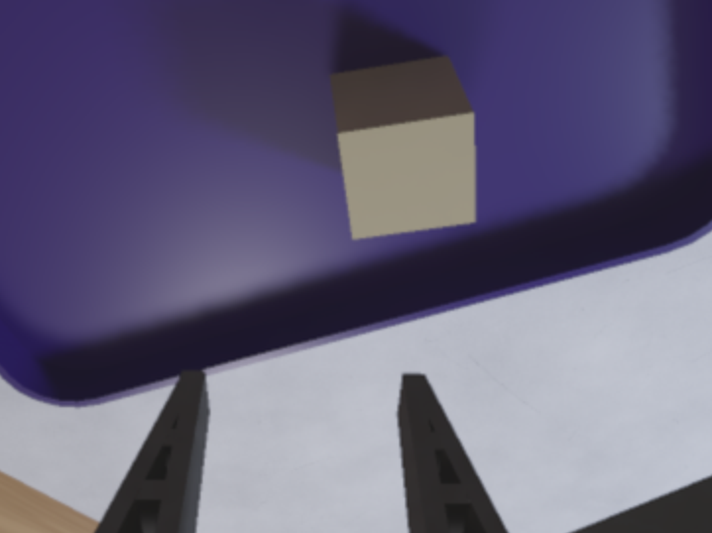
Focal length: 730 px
<question>20 cm forward along the gripper axis — would that still leave it short of pixel column 290, row 496? (yes/no)</question>
<answer>no</answer>
<question>Is the gripper lined up with the block to within 1 cm? (yes/no)</question>
<answer>no</answer>
<question>Where along the depth axis is the tray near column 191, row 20, counting from the camera?</question>
<answer>17.1 cm</answer>
<question>Relative to the TCP, is the tray off to the right? (yes/no)</question>
<answer>no</answer>
<question>How far ahead of the fingertips, along the gripper's axis, is the block?</question>
<answer>5.4 cm</answer>
<question>If we only count the gripper's forward direction, how far is pixel column 504, row 299 from the fingertips?</question>
<answer>8.8 cm</answer>
